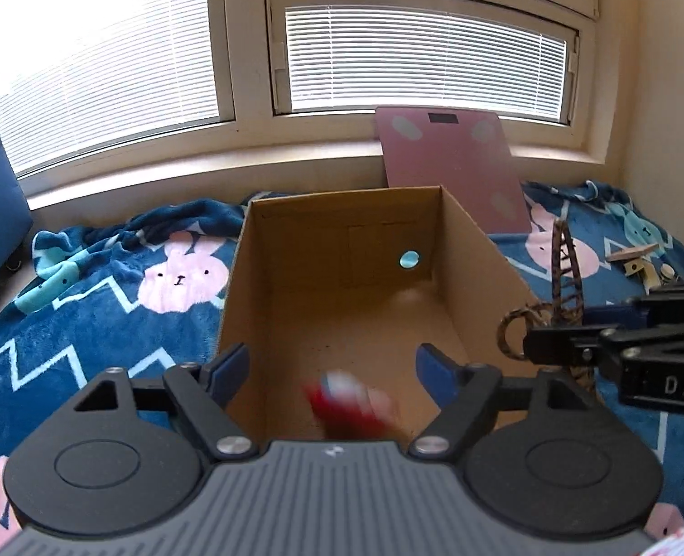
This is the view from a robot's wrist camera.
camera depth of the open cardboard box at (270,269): 15.4 inches
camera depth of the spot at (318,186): 22.5 inches
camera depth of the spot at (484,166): 21.4 inches
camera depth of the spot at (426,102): 23.8 inches
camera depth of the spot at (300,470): 2.1 inches
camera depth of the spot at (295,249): 14.9 inches
